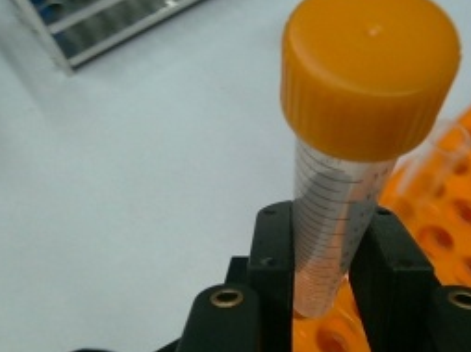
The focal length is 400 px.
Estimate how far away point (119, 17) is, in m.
0.32
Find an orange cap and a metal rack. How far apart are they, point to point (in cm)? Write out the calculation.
Orange cap: at (369, 41), depth: about 4.0 cm
Metal rack: at (84, 15), depth: about 29.6 cm
Difference across the image: about 19.7 cm
Depth difference = 29.6 - 4.0 = 25.6 cm
Distance = sqrt(difference across the image^2 + depth difference^2) = sqrt(19.7^2 + 25.6^2) = 32.3 cm
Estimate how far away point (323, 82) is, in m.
0.04
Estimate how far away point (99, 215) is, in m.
0.26
